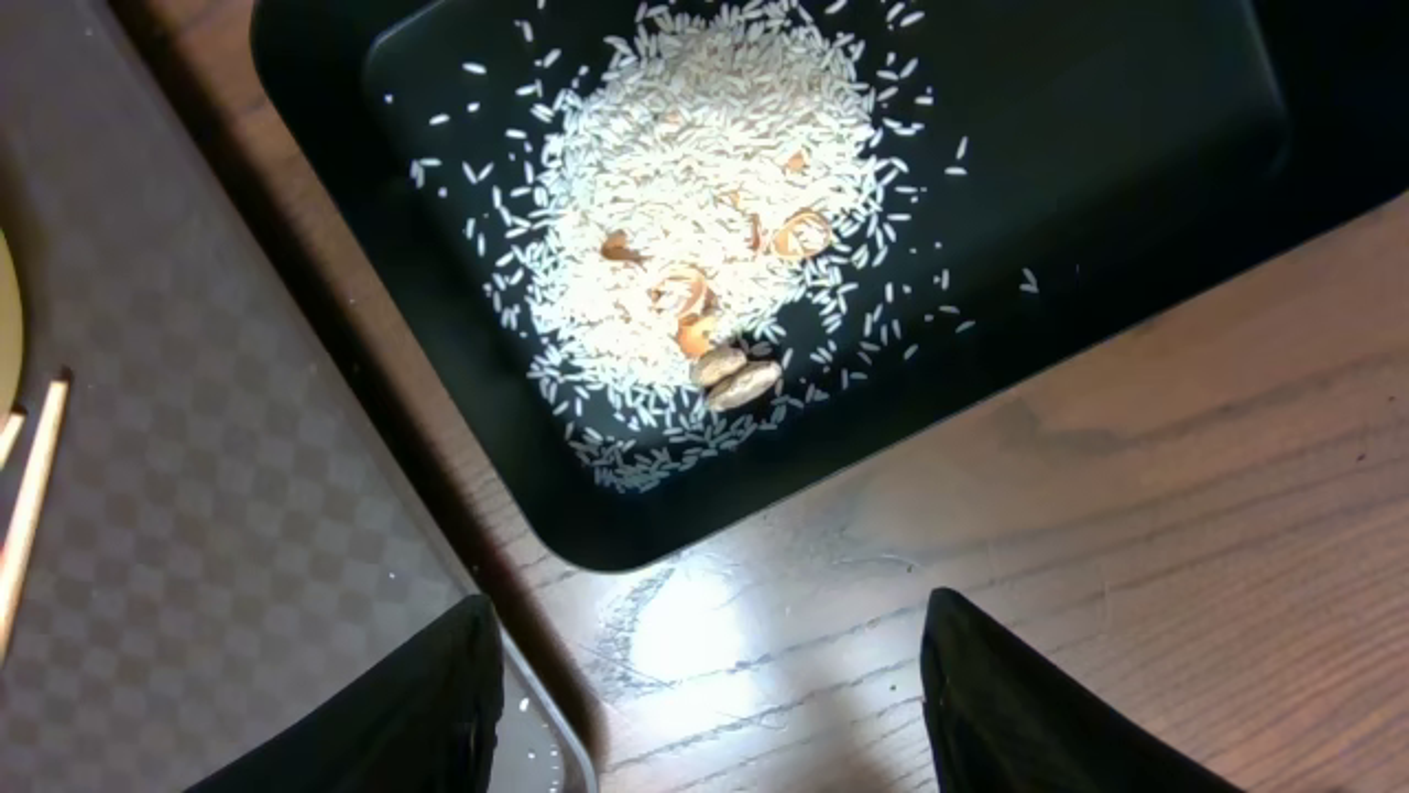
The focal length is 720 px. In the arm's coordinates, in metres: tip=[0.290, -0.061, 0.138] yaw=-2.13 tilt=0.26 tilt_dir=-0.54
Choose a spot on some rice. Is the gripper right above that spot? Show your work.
Rice: at (685, 221)
Where the gripper would land: (701, 421)
Offset right in the image ~ -0.005 m
Offset up in the image ~ 0.065 m
Image right, in the arm's axes = (cos(yaw), sin(yaw)) = (cos(-2.13), sin(-2.13)) = (-0.531, -0.848)
Image up, in the arm's axes = (-sin(yaw), cos(yaw)) = (0.848, -0.531)
Move = offset right * image right + offset up * image up = -0.005 * (-0.531, -0.848) + 0.065 * (0.848, -0.531) = (0.058, -0.030) m
New position = tip + move = (0.290, -0.061) + (0.058, -0.030) = (0.348, -0.091) m
Length of the move = sqrt(0.058**2 + (-0.030)**2) = 0.065 m
Lined up (within 0.02 m)? 0.065 >= 0.02, so no
